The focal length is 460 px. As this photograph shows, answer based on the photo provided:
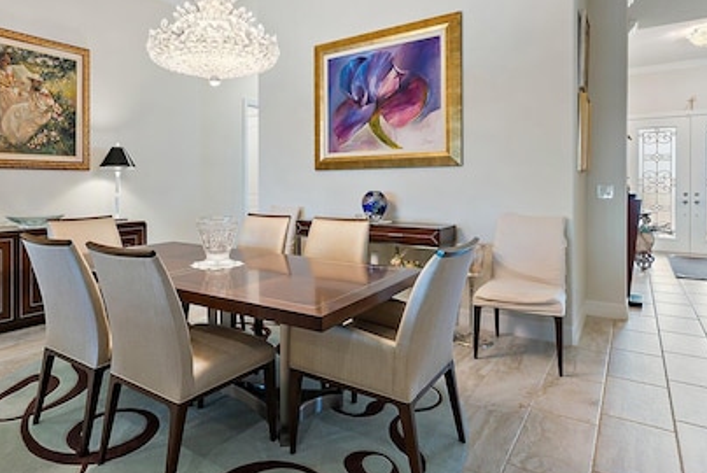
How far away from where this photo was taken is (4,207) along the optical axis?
3555mm

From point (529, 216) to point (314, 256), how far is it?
162 cm

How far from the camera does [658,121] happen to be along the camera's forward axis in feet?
26.4

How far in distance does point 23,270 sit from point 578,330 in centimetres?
425

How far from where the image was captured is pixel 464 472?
6.55 feet

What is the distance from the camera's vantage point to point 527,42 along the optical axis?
11.2 feet

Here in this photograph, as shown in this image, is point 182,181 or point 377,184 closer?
point 377,184

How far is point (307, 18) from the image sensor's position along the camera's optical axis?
14.1 feet

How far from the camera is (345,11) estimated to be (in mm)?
4087

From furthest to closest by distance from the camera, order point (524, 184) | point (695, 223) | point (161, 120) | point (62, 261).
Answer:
1. point (695, 223)
2. point (161, 120)
3. point (524, 184)
4. point (62, 261)

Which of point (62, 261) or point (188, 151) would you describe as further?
point (188, 151)

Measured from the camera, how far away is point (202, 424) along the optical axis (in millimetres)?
2212

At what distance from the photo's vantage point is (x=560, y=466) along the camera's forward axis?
6.81 ft

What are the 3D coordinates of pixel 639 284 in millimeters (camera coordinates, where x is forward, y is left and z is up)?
(5683, -3133, -485)

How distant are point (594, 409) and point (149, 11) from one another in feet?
16.9

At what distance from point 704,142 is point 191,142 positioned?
781 cm

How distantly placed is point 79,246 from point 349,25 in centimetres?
298

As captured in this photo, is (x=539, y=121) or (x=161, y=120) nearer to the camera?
(x=539, y=121)

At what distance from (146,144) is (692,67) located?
834cm

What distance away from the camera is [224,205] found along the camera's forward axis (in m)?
5.58

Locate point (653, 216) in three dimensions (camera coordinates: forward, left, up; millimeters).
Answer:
(8244, -4834, 405)

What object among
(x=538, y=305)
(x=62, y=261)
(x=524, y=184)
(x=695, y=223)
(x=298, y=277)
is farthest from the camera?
(x=695, y=223)

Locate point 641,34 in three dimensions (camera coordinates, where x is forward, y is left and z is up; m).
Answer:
(6.20, -3.67, 2.66)
